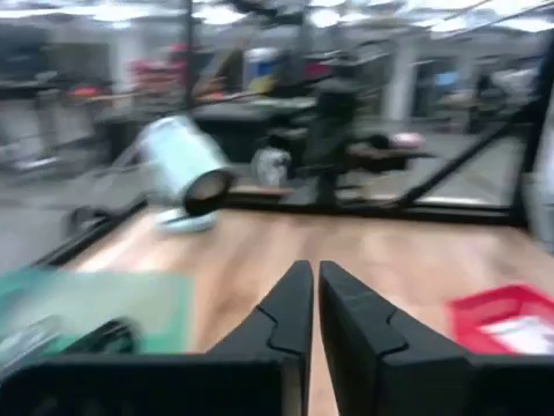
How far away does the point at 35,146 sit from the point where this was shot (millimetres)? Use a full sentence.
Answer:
Relative to the camera, the point at 35,146 sits at a depth of 3422 millimeters.
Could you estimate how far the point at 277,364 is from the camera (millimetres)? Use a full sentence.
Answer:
The distance between the lens and the point at 277,364 is 34 millimeters.
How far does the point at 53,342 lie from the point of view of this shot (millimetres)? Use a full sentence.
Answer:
From where the picture was taken, the point at 53,342 is about 352 millimeters away.
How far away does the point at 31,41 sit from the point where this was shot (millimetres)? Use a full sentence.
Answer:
Judging by eye, the point at 31,41 is 3210 millimeters from the camera.
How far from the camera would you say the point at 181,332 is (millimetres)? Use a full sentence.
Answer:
The z-distance from the camera to the point at 181,332 is 382 millimeters.
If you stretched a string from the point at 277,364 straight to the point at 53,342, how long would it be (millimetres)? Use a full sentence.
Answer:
The point at 53,342 lies at a distance from the point at 277,364 of about 397 millimeters.
